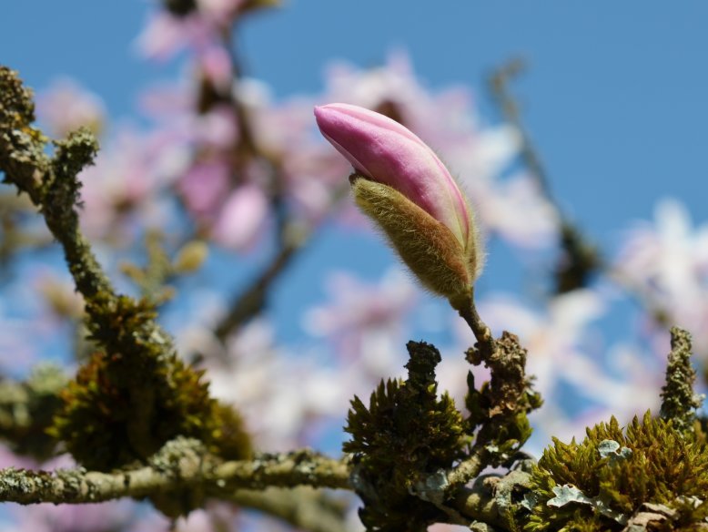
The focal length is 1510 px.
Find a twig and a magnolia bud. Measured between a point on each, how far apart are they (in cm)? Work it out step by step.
Twig: at (571, 234), depth ≈ 73.2 cm
Magnolia bud: at (408, 197), depth ≈ 32.0 cm
Difference across the image ≈ 6.4 cm
Depth difference = 73.2 − 32.0 = 41.2 cm
Total distance = √(difference across the image² + depth difference²) = √(6.4² + 41.2²) = 41.7 cm
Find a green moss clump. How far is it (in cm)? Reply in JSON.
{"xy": [404, 454], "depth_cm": 32.6}
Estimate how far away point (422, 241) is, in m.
0.318
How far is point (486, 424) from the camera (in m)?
0.336
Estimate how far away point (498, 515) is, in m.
0.322
